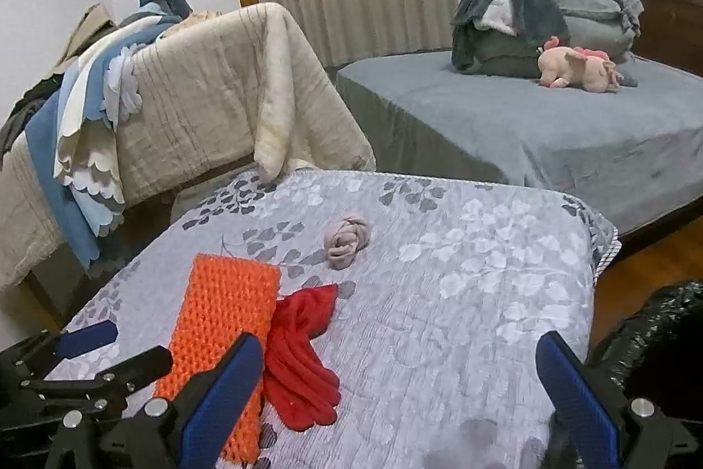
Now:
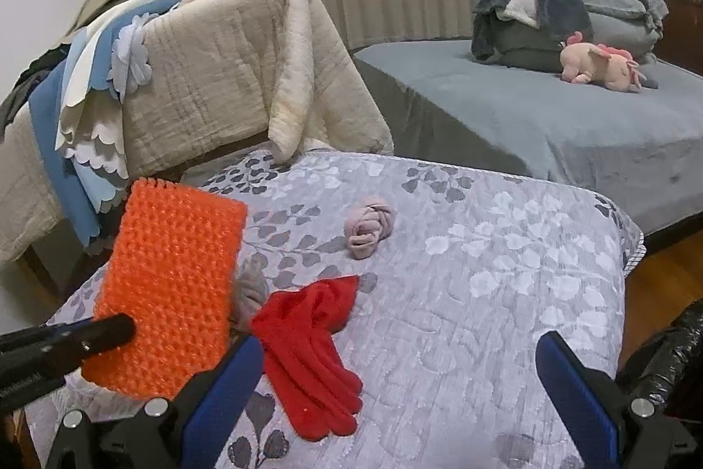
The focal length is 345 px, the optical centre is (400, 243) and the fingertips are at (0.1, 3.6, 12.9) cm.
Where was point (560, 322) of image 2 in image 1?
[523, 316]
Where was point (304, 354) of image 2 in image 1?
[287, 356]
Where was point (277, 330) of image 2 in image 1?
[264, 335]
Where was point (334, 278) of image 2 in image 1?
[315, 287]
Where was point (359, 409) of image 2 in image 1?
[338, 402]
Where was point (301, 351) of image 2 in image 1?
[285, 354]
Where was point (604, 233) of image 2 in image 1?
[570, 232]
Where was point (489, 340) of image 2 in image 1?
[456, 335]
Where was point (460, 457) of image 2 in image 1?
[429, 441]
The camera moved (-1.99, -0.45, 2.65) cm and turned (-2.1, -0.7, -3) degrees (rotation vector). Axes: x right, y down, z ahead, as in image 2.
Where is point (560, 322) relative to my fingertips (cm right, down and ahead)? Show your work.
Match in image 1: (523, 316)
Lens distortion: too large to triangulate
Depth ≈ 22.5 cm
Right of the camera ≈ 11.6 cm
Down from the camera ≈ 5.7 cm
From the fingertips = (right, down, depth) - fingertips = (11.6, 5.7, 22.5) - (0.1, 3.6, 12.9) = (11.5, 2.1, 9.6) cm
Would the fingertips close on that exact spot? no
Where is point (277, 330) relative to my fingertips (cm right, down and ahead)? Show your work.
Match in image 1: (264, 335)
Lens distortion: too large to triangulate
Depth ≈ 22.1 cm
Right of the camera ≈ -8.5 cm
Down from the camera ≈ 6.0 cm
From the fingertips = (right, down, depth) - fingertips = (-8.5, 6.0, 22.1) - (0.1, 3.6, 12.9) = (-8.6, 2.4, 9.2) cm
Would the fingertips close on that exact spot? no
